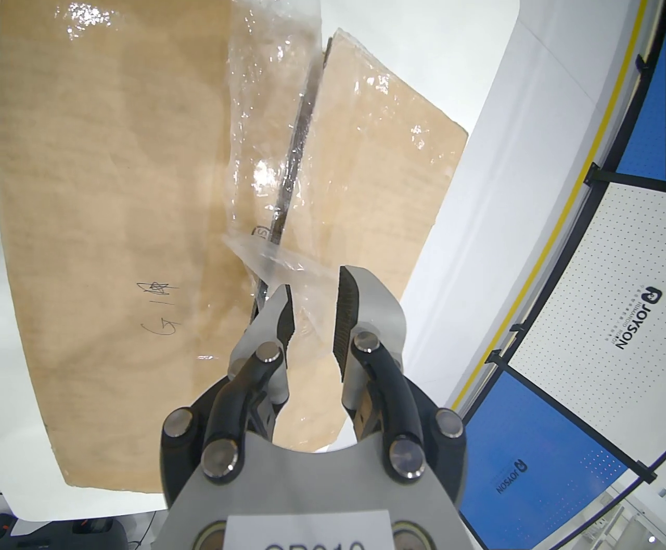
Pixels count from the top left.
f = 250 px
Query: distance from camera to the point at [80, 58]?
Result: around 8.7 cm
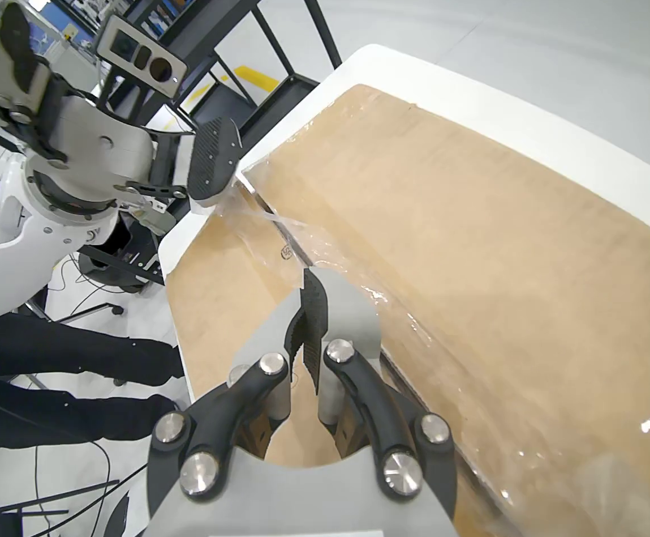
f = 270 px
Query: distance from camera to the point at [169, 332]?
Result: around 127.4 cm
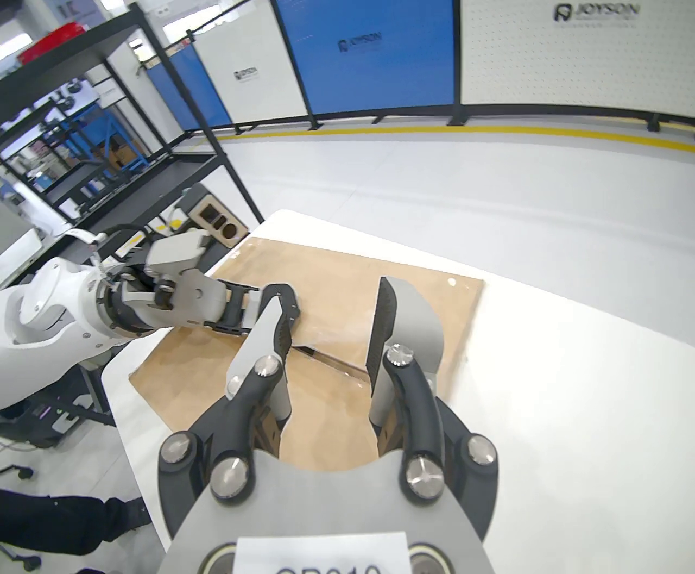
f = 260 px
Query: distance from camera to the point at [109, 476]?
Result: around 100.3 cm
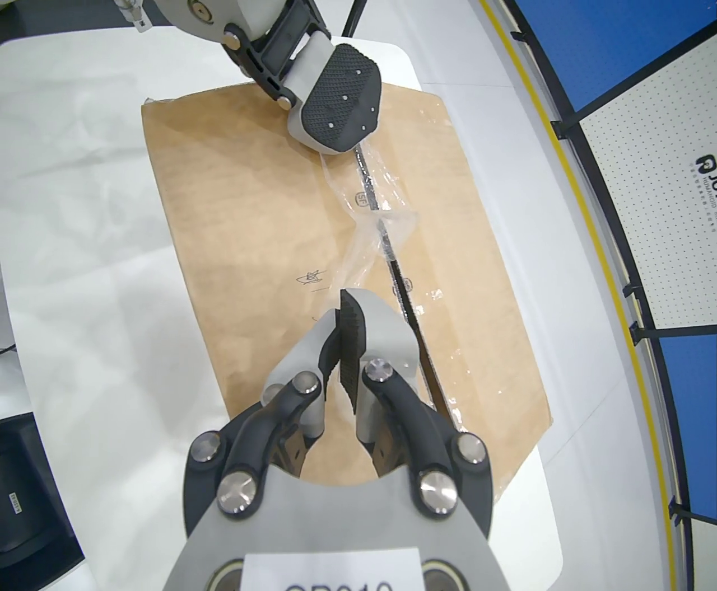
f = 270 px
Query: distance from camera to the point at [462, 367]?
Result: around 18.5 cm
